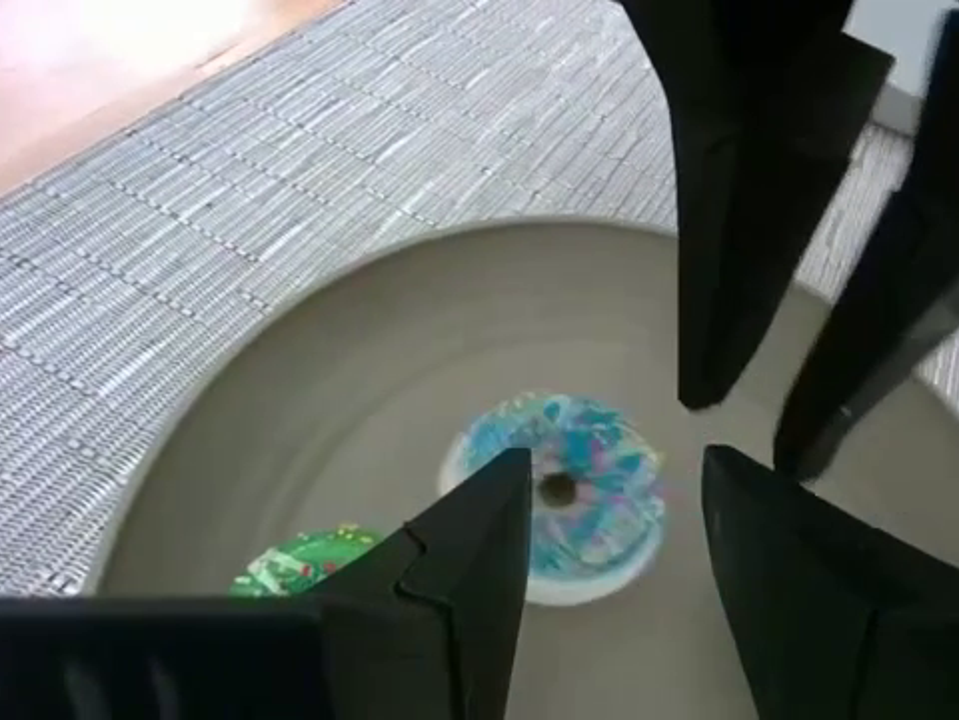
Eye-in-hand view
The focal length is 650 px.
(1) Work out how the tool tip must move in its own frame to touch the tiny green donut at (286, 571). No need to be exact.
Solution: Left: 6cm, down: 2cm, forward: 1cm.
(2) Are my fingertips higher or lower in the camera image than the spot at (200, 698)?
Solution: Higher.
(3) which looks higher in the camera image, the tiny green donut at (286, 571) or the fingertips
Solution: The fingertips.
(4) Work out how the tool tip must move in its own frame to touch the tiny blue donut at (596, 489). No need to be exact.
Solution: Left: 0cm, down: 2cm, forward: 3cm.
